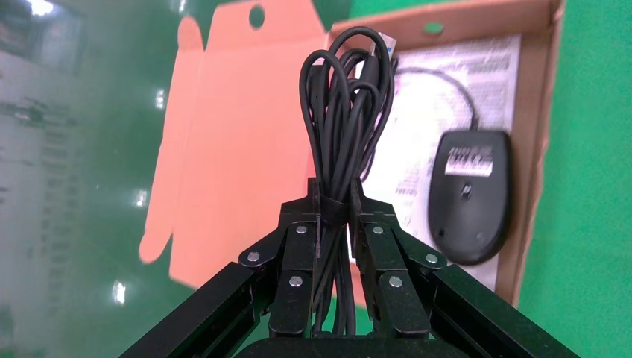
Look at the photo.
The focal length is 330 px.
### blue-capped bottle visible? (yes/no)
no

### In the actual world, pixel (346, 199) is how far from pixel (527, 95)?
They're about 17.7 cm apart.

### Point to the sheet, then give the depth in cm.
(445, 86), 26.8 cm

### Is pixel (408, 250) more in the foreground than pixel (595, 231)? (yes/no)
yes

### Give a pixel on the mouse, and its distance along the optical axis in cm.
(470, 196), 23.9 cm

